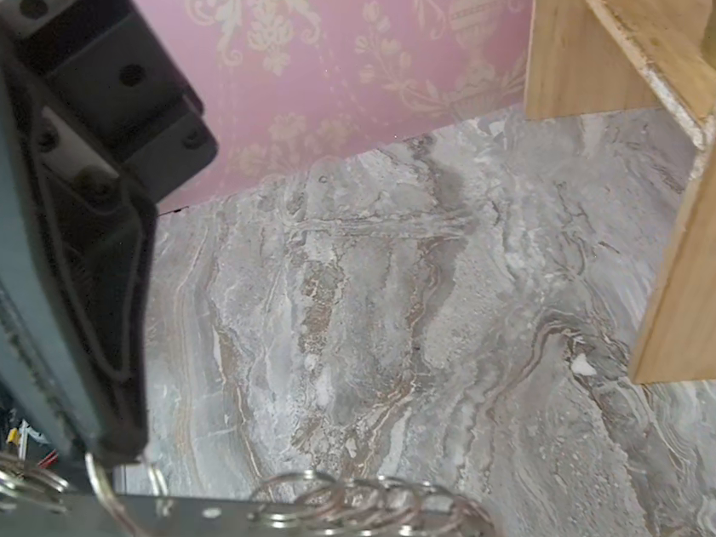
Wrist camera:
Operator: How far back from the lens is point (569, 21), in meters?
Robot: 0.67 m or so.
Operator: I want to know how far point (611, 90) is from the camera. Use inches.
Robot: 29 in, roughly.
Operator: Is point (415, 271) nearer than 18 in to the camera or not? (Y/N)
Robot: N.
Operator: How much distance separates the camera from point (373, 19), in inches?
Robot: It's 28 in away.
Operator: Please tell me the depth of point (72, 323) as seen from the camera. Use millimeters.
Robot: 106 mm or so.
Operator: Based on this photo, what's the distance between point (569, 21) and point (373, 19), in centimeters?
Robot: About 23 cm.
